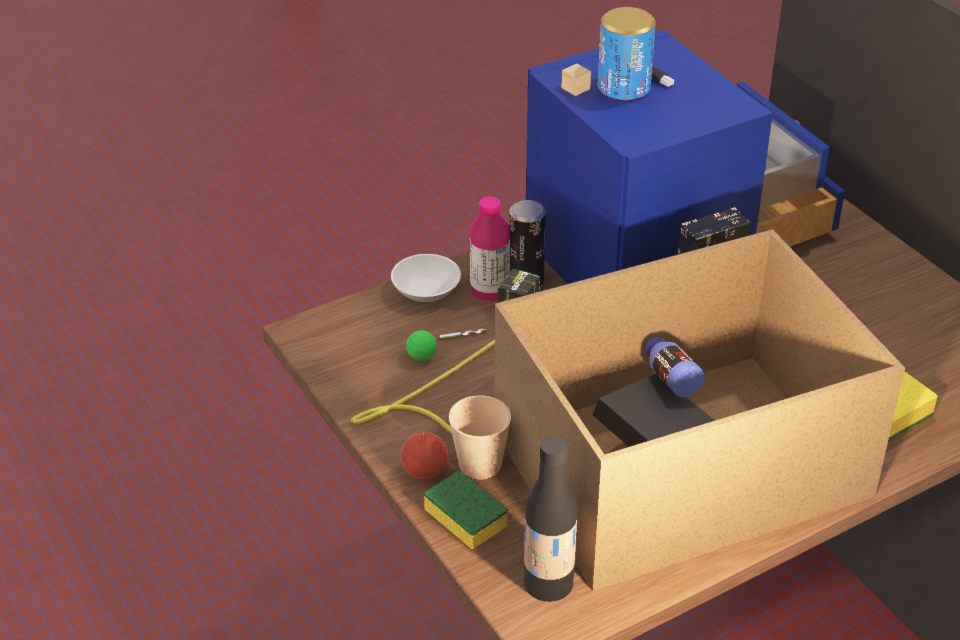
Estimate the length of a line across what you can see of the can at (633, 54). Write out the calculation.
Physical size ~ 7.2 cm
Edge pixels: (599, 52), (652, 56)
Apparent size = sqrt((652 - 599)**2 + (56 - 52)**2) = 53 px
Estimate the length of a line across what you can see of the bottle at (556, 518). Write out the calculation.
Physical size ~ 5.8 cm
Edge pixels: (525, 518), (576, 519)
Apparent size = sqrt((576 - 525)**2 + (519 - 518)**2) = 51 px
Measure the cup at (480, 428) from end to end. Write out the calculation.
Physical size ~ 10.7 cm
Edge pixels: (480, 395), (480, 478)
Apparent size = 478 - 395 = 83 px
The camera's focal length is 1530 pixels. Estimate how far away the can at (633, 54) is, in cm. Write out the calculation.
Distance from the camera = focal length * physical size / apparent size = 1530 * 7.2 / 53 = 207.8 cm
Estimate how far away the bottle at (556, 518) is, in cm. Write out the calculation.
Distance from the camera = focal length * physical size / apparent size = 1530 * 5.8 / 51 = 174.0 cm
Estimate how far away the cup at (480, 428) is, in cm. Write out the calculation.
Distance from the camera = focal length * physical size / apparent size = 1530 * 10.7 / 83 = 197.2 cm
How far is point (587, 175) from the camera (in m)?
2.117
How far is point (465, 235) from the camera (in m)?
3.601
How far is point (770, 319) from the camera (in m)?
2.071
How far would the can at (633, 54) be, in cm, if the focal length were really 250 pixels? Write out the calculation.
Distance from the camera = focal length * physical size / apparent size = 250 * 7.2 / 53 = 34.0 cm
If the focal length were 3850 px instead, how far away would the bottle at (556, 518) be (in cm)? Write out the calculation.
Distance from the camera = focal length * physical size / apparent size = 3850 * 5.8 / 51 = 437.8 cm
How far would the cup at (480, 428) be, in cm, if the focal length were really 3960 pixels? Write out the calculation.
Distance from the camera = focal length * physical size / apparent size = 3960 * 10.7 / 83 = 510.5 cm
